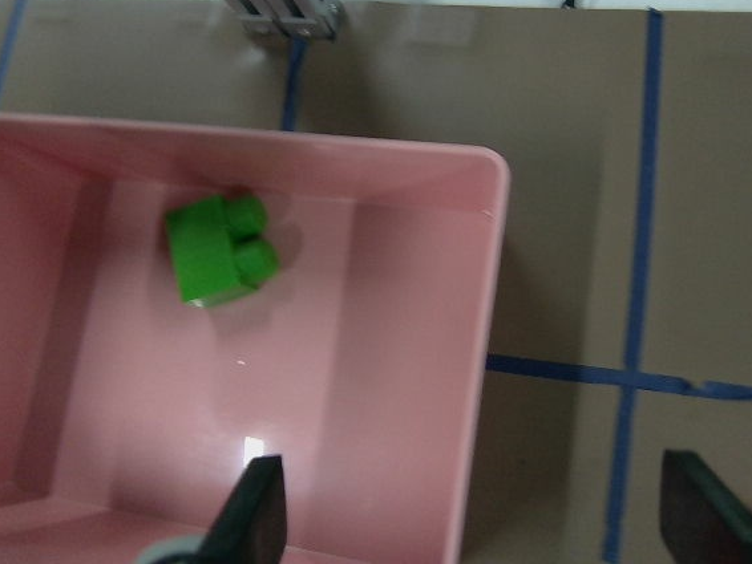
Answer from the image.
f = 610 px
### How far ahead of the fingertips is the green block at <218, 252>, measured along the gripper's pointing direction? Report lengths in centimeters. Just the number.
23.0

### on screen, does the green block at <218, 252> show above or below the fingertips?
above

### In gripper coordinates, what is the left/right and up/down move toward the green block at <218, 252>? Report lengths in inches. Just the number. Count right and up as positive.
(-5.6, 1.3)

